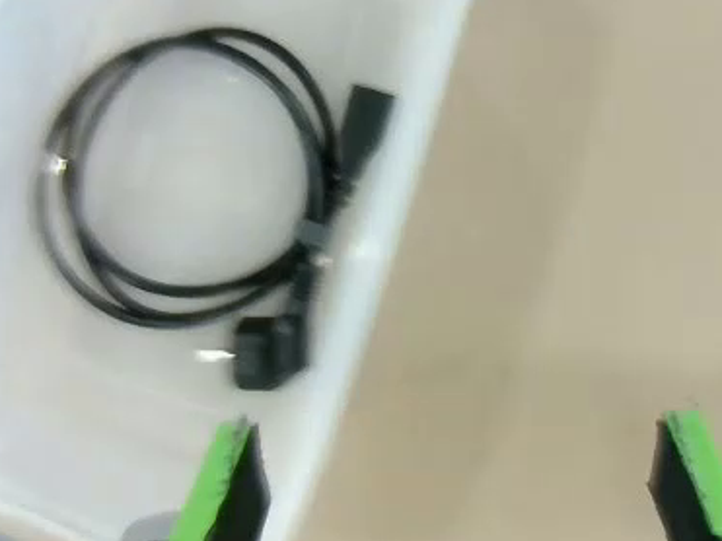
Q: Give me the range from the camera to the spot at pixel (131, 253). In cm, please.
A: 37.3 centimeters
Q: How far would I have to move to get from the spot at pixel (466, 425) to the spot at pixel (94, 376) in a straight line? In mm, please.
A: 210 millimeters
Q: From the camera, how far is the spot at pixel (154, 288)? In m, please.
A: 0.360 meters
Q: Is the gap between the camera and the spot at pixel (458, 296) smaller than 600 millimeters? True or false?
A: true
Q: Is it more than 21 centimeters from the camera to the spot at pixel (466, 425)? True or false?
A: true
